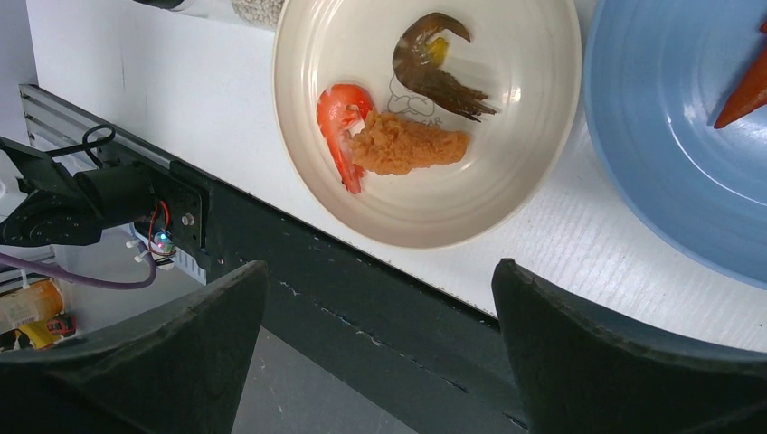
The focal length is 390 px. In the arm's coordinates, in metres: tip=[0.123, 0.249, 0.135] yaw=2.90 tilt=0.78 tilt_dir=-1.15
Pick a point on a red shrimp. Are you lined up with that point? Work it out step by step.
Red shrimp: pixel (337, 117)
Going straight down, the gripper lands at: (476, 205)
Error right in the image ≈ -0.101 m
Error up in the image ≈ 0.050 m
Image right, in the arm's axes = (cos(yaw), sin(yaw)) = (cos(2.90), sin(2.90)) = (-0.971, 0.239)
Image up, in the arm's axes = (-sin(yaw), cos(yaw)) = (-0.239, -0.971)
Move = error right · image right + error up · image up = -0.101 · (-0.971, 0.239) + 0.050 · (-0.239, -0.971) = (0.086, -0.073) m
New position = tip + move = (0.123, 0.249) + (0.086, -0.073) = (0.209, 0.176) m
Distance to move = √(0.086² + (-0.073)²) = 0.113 m
Lined up (within 0.02 m)? 0.113 ≥ 0.02, so no
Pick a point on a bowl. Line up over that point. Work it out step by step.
Bowl: pixel (534, 81)
Going straight down, the gripper lands at: (476, 205)
Error right in the image ≈ 0.027 m
Error up in the image ≈ 0.071 m
Image right, in the arm's axes = (cos(yaw), sin(yaw)) = (cos(2.90), sin(2.90)) = (-0.971, 0.239)
Image up, in the arm's axes = (-sin(yaw), cos(yaw)) = (-0.239, -0.971)
Move = error right · image right + error up · image up = 0.027 · (-0.971, 0.239) + 0.071 · (-0.239, -0.971) = (-0.043, -0.062) m
New position = tip + move = (0.123, 0.249) + (-0.043, -0.062) = (0.080, 0.187) m
Distance to move = √((-0.043)² + (-0.062)²) = 0.075 m
Lined up to begin with (within 0.02 m)? 0.075 ≥ 0.02, so no
